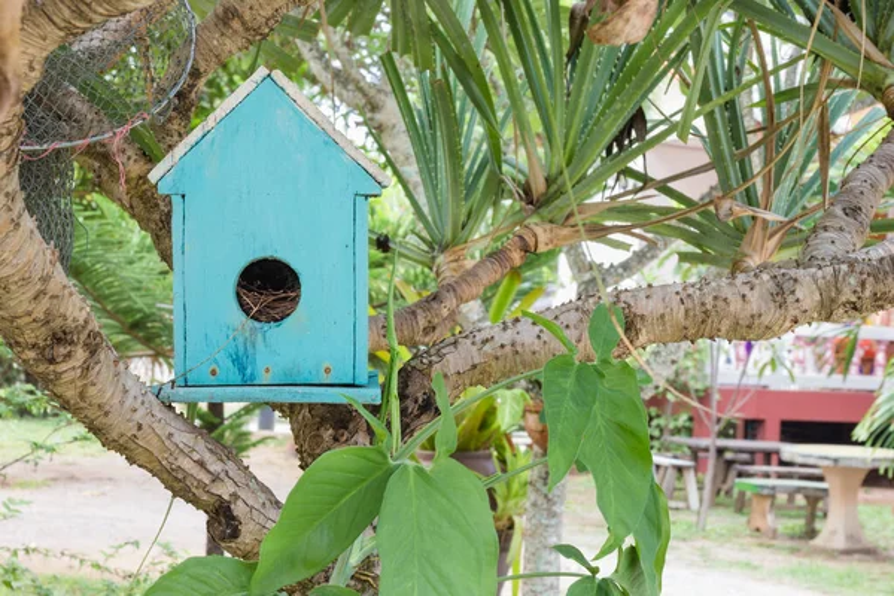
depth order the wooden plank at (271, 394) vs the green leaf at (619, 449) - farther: the wooden plank
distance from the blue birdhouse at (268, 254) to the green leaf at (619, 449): 0.45 m
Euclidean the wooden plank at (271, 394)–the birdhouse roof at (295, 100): 0.25 m
